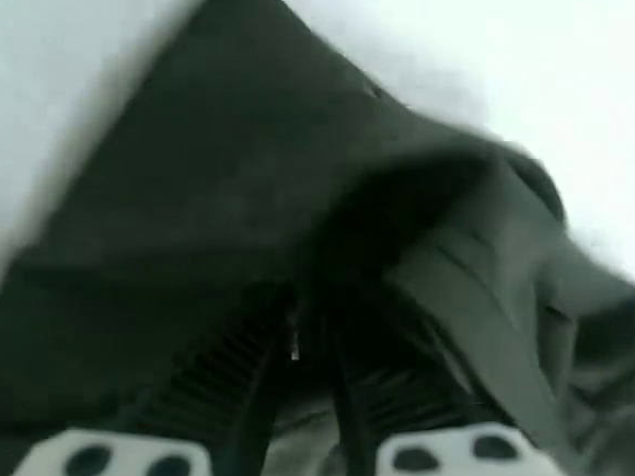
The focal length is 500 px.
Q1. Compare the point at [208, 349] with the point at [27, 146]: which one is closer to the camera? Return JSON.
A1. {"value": "point at [208, 349]"}

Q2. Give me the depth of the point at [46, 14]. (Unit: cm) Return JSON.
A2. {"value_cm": 12.9}

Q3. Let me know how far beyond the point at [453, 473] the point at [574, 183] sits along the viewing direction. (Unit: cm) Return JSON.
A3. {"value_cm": 7.5}

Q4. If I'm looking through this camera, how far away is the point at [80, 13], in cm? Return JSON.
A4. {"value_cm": 13.0}

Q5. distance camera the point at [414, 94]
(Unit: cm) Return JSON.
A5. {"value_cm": 13.9}

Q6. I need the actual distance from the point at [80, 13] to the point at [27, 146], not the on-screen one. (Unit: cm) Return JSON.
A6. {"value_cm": 3.9}

